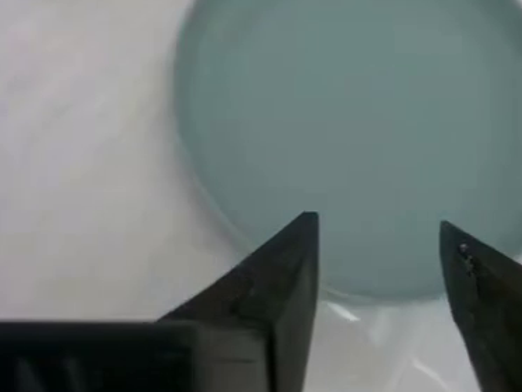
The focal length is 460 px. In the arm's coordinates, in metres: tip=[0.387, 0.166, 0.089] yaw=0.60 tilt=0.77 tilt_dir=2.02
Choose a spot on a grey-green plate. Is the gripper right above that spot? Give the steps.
Grey-green plate: pixel (372, 97)
Where the gripper would land: (323, 278)
Error right in the image ≈ 0.023 m
Error up in the image ≈ 0.086 m
Image right, in the arm's axes = (cos(yaw), sin(yaw)) = (cos(0.60), sin(0.60)) = (0.825, 0.565)
Image up, in the arm's axes = (-sin(yaw), cos(yaw)) = (-0.565, 0.825)
Move = error right × image right + error up × image up = 0.023 × (0.825, 0.565) + 0.086 × (-0.565, 0.825) = (-0.030, 0.084) m
Target = tip + move = (0.387, 0.166) + (-0.030, 0.084) = (0.357, 0.250) m
Length of the move = √((-0.030)² + 0.084²) = 0.089 m
Lined up (within 0.02 m)? 0.089 ≥ 0.02, so no
